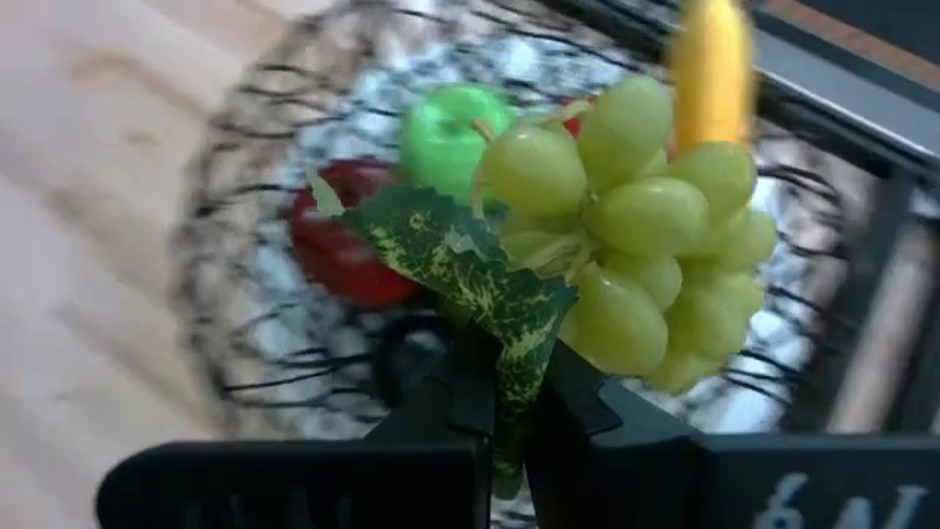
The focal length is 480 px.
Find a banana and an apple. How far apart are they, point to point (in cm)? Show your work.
Banana: at (710, 58), depth ≈ 22.6 cm
Apple: at (442, 144), depth ≈ 26.2 cm
Difference across the image ≈ 13.4 cm
Depth difference = 26.2 - 22.6 = 3.6 cm
Distance = √(difference across the image² + depth difference²) = √(13.4² + 3.6²) = 13.9 cm
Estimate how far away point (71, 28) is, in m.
0.380
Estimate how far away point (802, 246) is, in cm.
32.0
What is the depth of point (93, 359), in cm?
30.3
